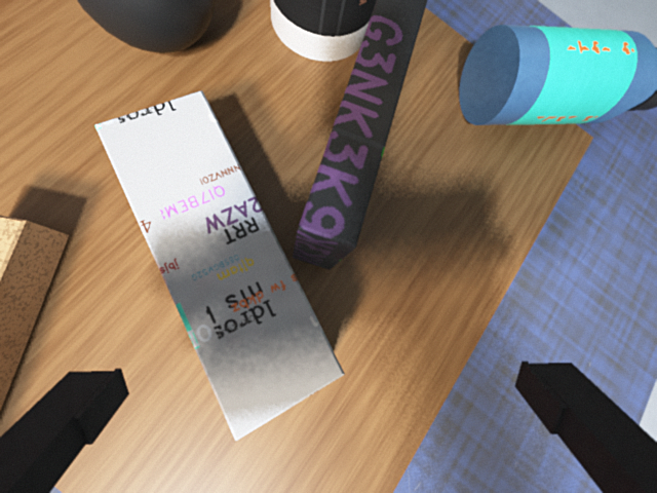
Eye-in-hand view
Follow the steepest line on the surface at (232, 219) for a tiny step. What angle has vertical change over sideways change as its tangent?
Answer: About 0°
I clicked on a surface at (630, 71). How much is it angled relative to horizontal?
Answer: About 31°
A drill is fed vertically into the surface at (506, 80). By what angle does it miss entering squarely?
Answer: About 90°
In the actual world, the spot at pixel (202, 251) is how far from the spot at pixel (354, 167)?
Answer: About 6 cm
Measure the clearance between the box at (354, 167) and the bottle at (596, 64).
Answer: About 4 cm
